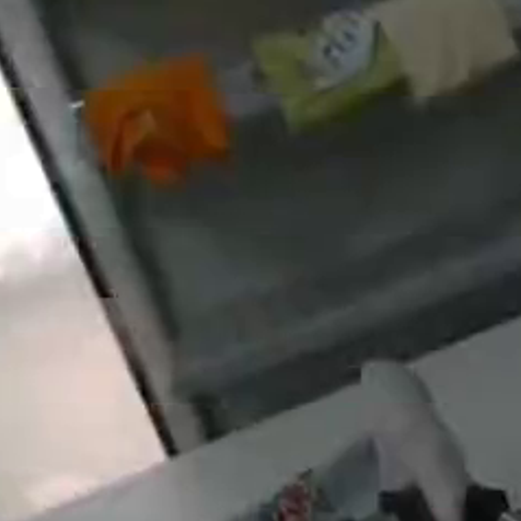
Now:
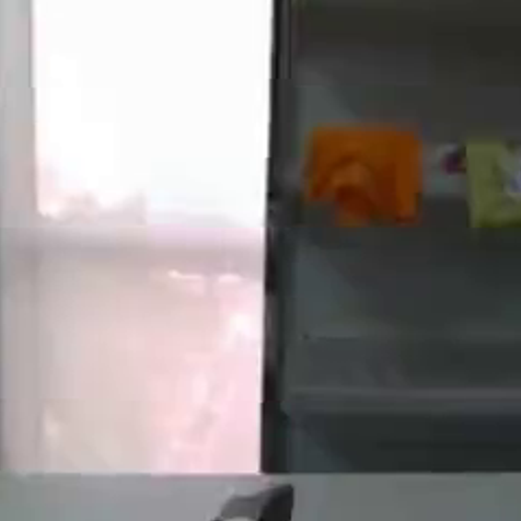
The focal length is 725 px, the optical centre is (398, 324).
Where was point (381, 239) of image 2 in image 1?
[235, 182]
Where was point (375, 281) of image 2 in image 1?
[246, 227]
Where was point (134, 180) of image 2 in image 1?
out of view
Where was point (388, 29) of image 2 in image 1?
out of view
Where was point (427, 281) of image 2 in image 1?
[299, 205]
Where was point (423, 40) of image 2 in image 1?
out of view
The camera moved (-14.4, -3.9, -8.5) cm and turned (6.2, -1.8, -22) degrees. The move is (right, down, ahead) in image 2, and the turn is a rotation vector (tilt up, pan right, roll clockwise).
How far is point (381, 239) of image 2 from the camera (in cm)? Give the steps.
In image 1: (235, 182)
Lens distortion: small
Corrected for the turn = (235, 182) rotated by (-6.2, 1.8, 22) degrees = (310, 216)
Parallax in x = 310 - 381 = -71 px
Pixels from centre = 310 - 398 = -88 px
Depth = (focal length * move right - pixels from centre * move ahead) / parallax = (725 * (-14.4) - (-88) * (-8.5)) / (-71) = (-10440 - 748) / (-71) = -11188 / (-71) = 157.6 cm
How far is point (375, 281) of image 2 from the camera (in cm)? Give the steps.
In image 1: (246, 227)
Lens distortion: small
Corrected for the turn = (246, 227) rotated by (-6.2, 1.8, 22) degrees = (303, 260)
Parallax in x = 303 - 375 = -72 px
Pixels from centre = 303 - 398 = -95 px
Depth = (focal length * move right - pixels from centre * move ahead) / parallax = (725 * (-14.4) - (-95) * (-8.5)) / (-72) = (-10440 - 807.5) / (-72) = -11247.5 / (-72) = 156.2 cm
